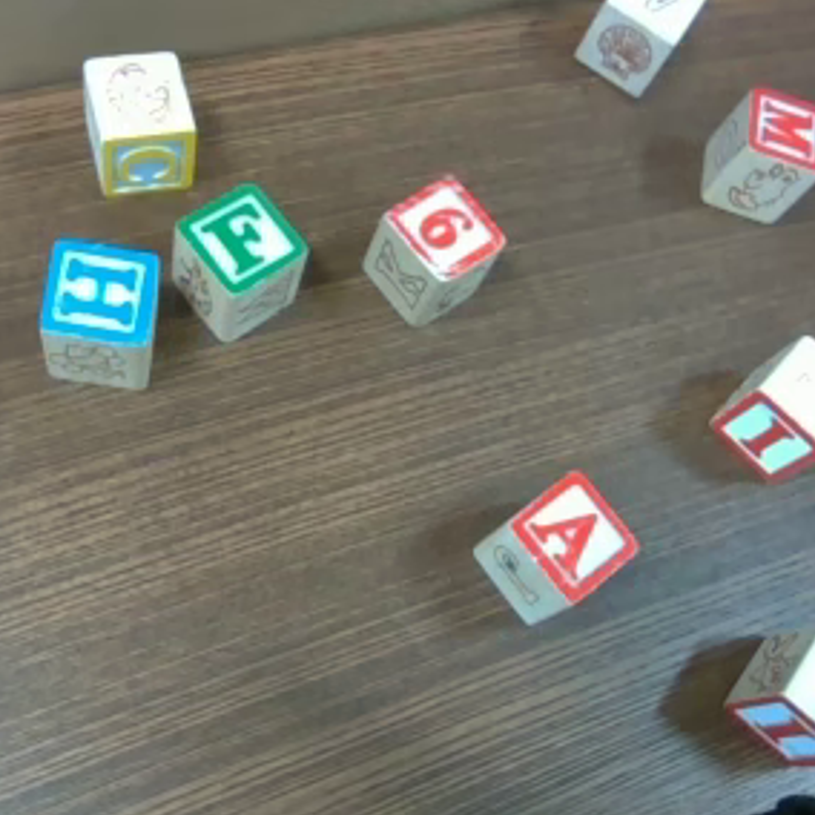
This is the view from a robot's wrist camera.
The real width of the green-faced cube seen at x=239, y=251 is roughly 4 centimeters.
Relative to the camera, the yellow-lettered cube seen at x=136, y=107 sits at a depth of 29 centimeters.
